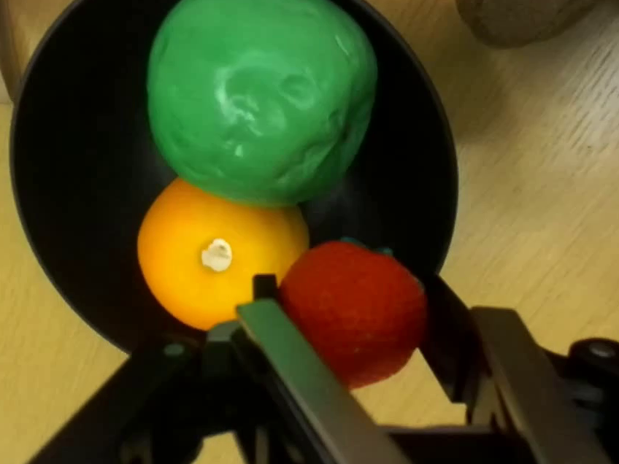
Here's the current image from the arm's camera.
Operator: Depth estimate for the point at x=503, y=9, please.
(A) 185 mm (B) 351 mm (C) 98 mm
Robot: (A) 185 mm
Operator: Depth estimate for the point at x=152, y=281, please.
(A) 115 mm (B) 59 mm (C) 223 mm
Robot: (C) 223 mm
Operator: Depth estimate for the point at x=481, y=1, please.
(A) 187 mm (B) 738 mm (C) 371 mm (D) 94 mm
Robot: (A) 187 mm
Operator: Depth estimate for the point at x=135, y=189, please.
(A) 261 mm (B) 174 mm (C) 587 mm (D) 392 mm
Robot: (A) 261 mm
